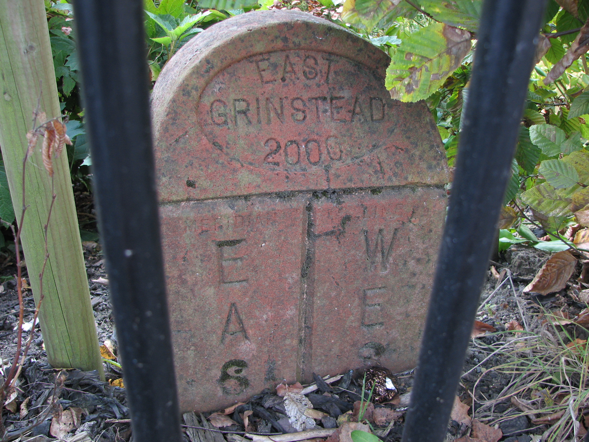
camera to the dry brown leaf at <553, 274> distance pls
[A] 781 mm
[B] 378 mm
A
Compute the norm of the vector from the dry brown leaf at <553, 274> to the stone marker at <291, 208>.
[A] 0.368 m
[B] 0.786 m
A
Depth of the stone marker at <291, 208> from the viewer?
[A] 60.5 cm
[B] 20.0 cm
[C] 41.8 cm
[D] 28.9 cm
A
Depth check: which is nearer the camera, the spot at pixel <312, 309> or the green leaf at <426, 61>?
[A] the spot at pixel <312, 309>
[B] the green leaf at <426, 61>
B
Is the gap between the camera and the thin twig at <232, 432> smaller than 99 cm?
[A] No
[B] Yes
B
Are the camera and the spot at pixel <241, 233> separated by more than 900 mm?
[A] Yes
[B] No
B
